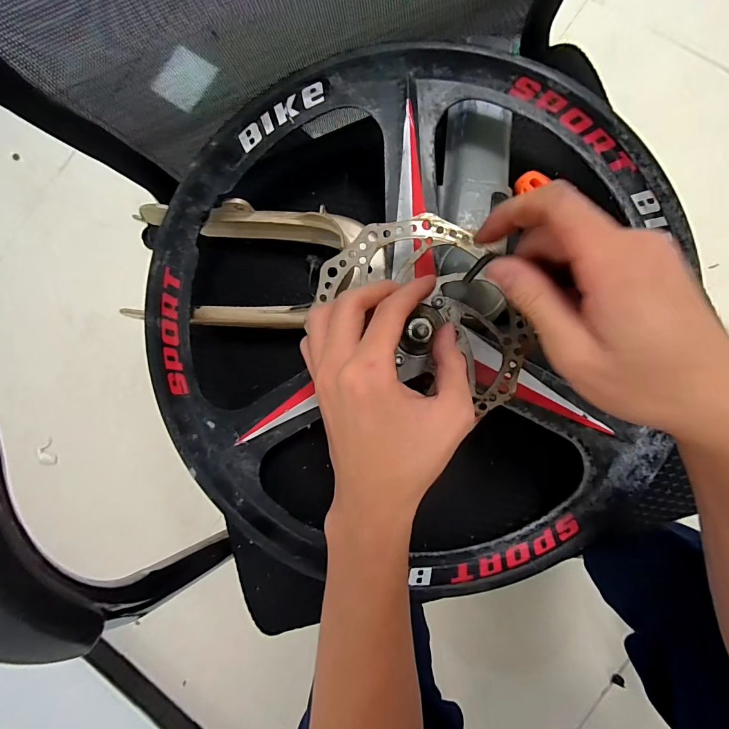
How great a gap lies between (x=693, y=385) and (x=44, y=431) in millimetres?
1141

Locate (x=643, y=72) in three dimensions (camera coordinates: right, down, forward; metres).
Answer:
(0.566, -0.591, 0.733)

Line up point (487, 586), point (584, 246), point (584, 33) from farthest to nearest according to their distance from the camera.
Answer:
point (584, 33), point (487, 586), point (584, 246)

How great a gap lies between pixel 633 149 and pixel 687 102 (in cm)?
76.3

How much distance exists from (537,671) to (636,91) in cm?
118.1

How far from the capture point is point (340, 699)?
217 mm

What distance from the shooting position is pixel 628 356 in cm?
15.8

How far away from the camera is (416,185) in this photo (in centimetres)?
28.5

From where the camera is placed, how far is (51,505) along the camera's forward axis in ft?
2.896

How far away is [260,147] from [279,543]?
1.027 feet

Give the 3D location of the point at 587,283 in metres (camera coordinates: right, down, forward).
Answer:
(0.095, -0.035, 0.158)

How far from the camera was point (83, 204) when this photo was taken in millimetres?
1079

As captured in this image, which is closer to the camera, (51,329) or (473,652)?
(473,652)

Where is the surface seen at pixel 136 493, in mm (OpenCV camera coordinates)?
(-599, 338, 1040)

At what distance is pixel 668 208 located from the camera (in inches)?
10.43

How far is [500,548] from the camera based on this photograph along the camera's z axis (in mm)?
308

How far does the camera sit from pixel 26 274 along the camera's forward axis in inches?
36.79

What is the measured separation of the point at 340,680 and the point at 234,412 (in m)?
0.190

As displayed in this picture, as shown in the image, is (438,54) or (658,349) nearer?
(658,349)

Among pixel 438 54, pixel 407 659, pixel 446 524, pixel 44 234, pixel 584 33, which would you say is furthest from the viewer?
pixel 44 234

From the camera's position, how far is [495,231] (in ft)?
0.612

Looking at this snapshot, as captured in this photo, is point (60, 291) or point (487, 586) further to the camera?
point (60, 291)

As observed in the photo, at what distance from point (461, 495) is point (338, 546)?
0.151 meters
